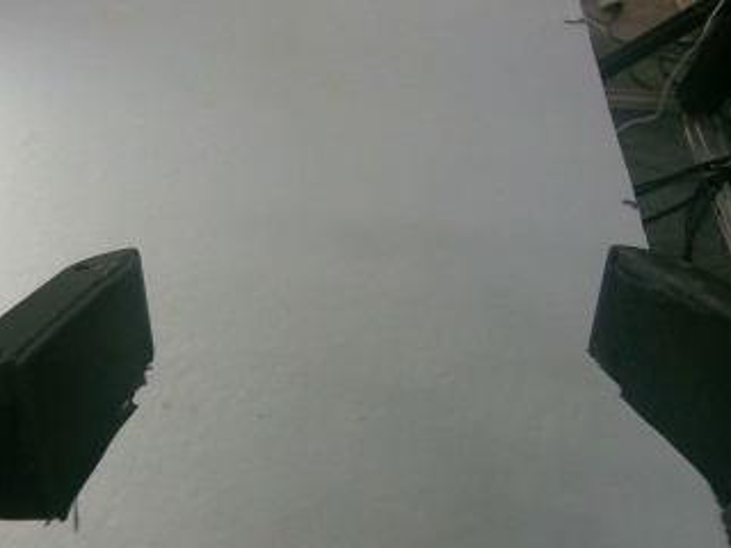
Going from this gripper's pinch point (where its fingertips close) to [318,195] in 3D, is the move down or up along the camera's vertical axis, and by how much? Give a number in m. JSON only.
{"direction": "up", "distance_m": 0.036}

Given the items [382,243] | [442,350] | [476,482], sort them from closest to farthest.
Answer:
[476,482]
[442,350]
[382,243]

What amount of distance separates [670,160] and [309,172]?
1104 millimetres

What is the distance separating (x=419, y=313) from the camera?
6.28 inches

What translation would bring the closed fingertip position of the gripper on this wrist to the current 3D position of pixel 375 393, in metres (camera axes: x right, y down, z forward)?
(0.001, 0.028, 0.031)

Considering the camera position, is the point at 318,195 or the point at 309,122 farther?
the point at 309,122

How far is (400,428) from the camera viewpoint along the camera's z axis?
0.139 m

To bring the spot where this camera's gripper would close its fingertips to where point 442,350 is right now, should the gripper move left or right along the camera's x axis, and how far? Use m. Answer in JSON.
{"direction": "right", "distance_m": 0.021}

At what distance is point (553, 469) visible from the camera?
13.4cm

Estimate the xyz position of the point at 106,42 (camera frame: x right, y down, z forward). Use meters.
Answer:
(-0.133, -0.119, 0.245)

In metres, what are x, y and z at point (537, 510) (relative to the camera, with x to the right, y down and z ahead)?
(0.043, 0.060, 0.128)

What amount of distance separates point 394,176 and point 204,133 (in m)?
0.083

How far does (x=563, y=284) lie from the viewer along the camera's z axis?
6.58 inches

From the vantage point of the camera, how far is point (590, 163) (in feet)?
0.656

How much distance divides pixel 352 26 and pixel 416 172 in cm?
10.8

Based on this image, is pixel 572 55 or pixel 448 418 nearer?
pixel 448 418

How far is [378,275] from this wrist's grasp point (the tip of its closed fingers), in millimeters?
55

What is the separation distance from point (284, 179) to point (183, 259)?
5.0 cm

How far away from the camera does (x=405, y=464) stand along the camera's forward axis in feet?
0.437

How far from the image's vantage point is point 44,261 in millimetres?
166

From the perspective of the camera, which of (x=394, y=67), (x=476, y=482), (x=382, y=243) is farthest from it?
(x=394, y=67)

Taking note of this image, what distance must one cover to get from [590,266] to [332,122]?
0.117 meters

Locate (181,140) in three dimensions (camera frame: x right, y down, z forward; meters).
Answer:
(-0.077, -0.056, 0.204)

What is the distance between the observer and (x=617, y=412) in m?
0.143

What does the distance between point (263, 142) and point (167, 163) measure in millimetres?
40

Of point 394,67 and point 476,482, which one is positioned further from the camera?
point 394,67

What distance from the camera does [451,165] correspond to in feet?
0.650
